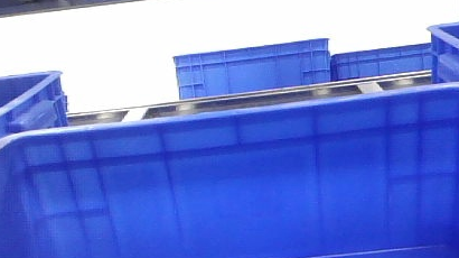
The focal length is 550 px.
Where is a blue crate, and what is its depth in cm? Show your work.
Location: (292, 63)
Edges: (177, 78), (328, 60)
Span in the image = sqrt((328 - 177)^2 + (78 - 60)^2) = 152 px
Real span ≈ 42.9 cm
Distance = focal length * real span / span in the image = 550 * 42.9 / 152 = 155.2 cm
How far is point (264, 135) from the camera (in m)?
0.499
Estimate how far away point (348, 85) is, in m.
1.182
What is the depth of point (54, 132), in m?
0.504
